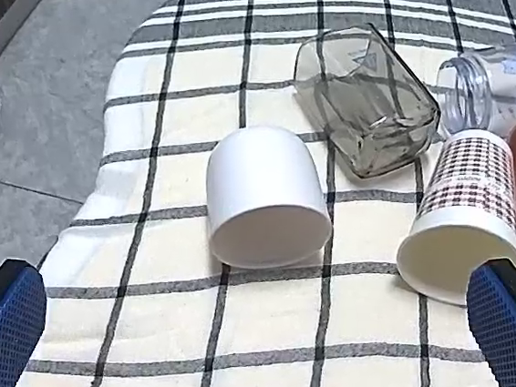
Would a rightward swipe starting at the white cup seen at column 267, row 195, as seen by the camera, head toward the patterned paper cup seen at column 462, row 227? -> yes
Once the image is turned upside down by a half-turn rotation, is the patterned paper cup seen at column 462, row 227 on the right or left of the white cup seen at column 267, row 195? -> left
